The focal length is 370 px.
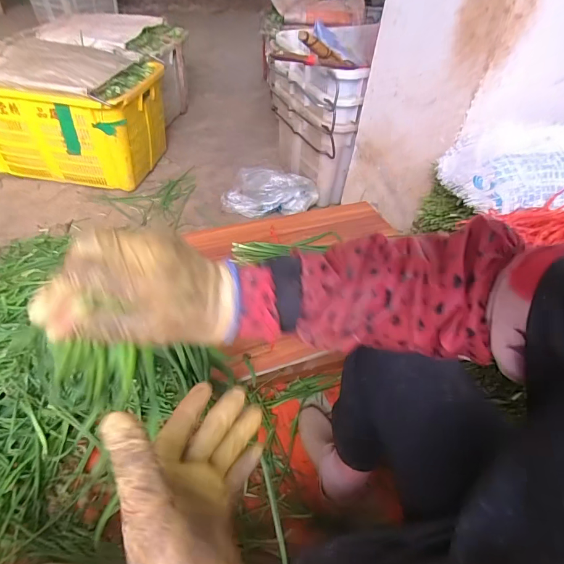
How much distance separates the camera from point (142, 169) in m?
1.58

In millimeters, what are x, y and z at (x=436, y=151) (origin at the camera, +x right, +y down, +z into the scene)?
(412, -348, 974)

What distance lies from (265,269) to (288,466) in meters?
0.64

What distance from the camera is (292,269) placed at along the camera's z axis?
0.29 metres

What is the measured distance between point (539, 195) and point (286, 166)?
1.14 meters

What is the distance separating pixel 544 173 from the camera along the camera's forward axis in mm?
833

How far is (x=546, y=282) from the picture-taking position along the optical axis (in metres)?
0.25

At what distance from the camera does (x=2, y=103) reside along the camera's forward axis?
4.489ft

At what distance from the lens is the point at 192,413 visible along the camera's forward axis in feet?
0.91

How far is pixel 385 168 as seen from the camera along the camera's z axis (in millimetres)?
1131

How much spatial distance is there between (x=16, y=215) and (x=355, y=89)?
1.30 m

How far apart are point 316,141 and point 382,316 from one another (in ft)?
3.85

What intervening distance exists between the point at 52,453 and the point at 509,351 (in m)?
0.82

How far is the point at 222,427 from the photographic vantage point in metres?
0.28

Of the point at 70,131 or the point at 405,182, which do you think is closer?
the point at 405,182

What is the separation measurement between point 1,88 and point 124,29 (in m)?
0.97

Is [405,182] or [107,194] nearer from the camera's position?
[405,182]

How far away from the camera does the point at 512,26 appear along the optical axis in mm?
755

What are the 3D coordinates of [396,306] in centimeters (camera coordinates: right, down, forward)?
(8.7, 1.9, 27.9)

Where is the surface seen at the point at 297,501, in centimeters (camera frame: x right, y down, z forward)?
(3.1, 43.7, 72.7)

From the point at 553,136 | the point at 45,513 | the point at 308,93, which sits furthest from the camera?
the point at 308,93

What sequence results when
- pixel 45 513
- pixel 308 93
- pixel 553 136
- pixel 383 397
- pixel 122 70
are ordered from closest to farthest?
pixel 383 397
pixel 45 513
pixel 553 136
pixel 308 93
pixel 122 70

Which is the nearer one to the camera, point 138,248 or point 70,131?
point 138,248
